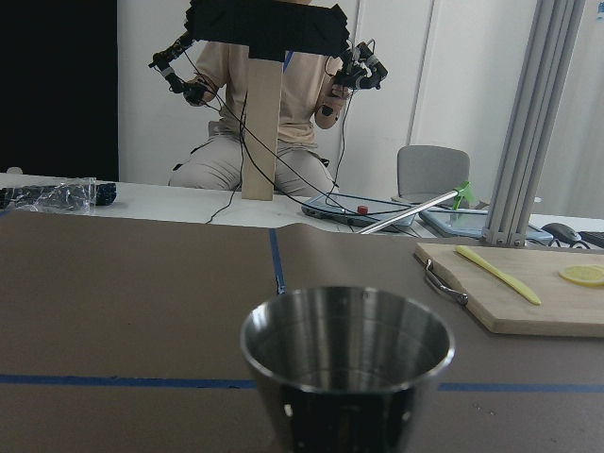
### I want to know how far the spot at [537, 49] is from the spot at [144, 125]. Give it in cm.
215.7 cm

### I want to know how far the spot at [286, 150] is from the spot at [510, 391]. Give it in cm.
141.7 cm

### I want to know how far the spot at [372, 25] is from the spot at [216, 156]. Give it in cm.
144.8 cm

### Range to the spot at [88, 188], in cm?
98.4 cm

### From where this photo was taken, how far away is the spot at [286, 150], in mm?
1687 mm

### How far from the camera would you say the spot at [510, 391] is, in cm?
35.8 cm

